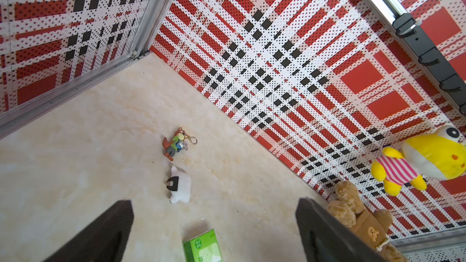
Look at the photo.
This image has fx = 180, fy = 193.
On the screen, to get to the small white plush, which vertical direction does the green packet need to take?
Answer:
Up.
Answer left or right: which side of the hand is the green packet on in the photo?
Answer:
Left.
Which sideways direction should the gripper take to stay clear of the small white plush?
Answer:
Right.
